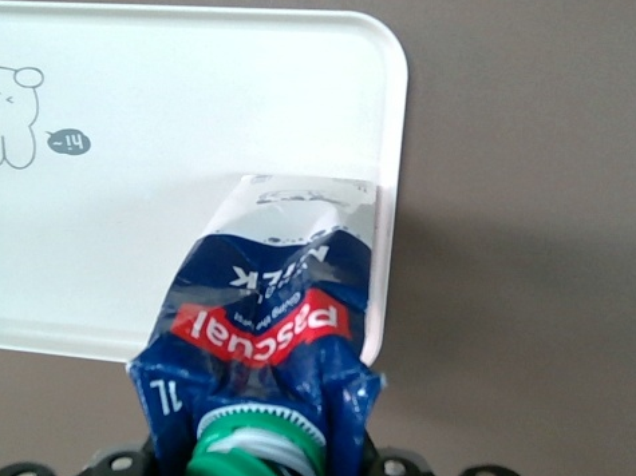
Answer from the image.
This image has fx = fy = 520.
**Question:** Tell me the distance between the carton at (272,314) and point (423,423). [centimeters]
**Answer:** 23.4 centimeters.

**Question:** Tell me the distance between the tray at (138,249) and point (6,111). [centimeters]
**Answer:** 11.9 centimeters.

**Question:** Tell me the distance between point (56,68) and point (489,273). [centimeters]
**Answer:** 28.9 centimeters.

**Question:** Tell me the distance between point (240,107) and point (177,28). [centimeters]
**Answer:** 5.7 centimeters.

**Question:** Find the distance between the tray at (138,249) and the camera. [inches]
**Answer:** 12.9 inches.

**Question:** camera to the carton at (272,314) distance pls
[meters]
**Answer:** 0.145 meters.

